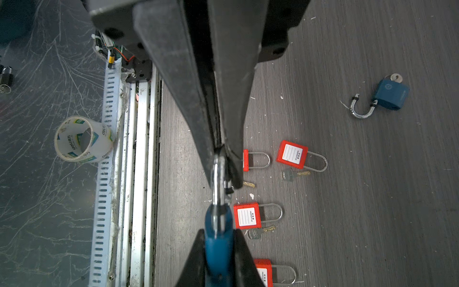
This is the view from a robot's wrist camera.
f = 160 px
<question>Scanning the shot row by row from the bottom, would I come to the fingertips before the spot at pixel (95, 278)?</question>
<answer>No.</answer>
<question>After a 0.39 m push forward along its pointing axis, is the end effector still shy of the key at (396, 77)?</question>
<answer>No.</answer>
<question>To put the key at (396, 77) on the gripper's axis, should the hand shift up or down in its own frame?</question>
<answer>You'd move up.</answer>
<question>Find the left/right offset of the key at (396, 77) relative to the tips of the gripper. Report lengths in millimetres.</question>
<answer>For the key at (396, 77): 328 mm right.</answer>
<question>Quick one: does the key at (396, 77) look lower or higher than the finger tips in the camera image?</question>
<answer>The key at (396, 77) is higher in the camera image.</answer>
